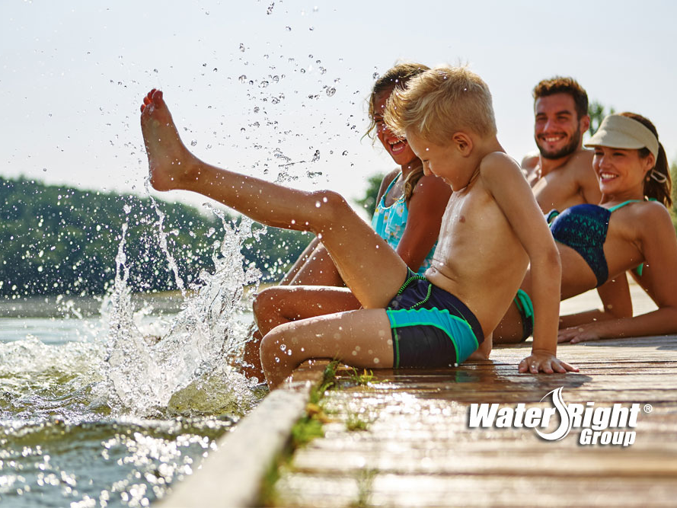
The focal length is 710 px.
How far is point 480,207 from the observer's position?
2741 millimetres

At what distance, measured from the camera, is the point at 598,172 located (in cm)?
483

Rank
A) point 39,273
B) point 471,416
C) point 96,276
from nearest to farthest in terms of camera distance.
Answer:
1. point 471,416
2. point 39,273
3. point 96,276

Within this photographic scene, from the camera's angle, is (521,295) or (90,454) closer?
(90,454)

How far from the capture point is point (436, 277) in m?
2.83

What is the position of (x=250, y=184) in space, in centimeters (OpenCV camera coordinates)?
(-32, -25, 254)

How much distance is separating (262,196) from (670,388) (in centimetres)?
151

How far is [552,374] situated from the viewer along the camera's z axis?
265 cm

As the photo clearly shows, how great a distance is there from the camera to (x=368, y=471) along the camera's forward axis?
53.0 inches

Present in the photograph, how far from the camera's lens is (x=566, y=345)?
416cm

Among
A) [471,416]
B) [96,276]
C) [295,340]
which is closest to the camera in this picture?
[471,416]

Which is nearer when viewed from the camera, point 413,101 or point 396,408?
point 396,408

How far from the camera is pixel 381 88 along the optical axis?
3840 mm

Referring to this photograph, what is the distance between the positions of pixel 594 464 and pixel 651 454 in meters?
0.16

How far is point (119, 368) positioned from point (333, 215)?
4.46ft

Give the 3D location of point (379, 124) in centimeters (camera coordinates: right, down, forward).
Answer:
(23, -71, 387)

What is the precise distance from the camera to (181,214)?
25.1 feet

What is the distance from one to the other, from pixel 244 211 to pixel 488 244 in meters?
0.93

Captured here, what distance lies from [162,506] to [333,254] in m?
1.73

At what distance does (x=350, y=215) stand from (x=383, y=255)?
0.75 ft

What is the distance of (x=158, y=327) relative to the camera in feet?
19.4

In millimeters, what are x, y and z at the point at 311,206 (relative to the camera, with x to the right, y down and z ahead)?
(-98, -177, 2600)

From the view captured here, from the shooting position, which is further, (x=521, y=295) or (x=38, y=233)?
(x=38, y=233)
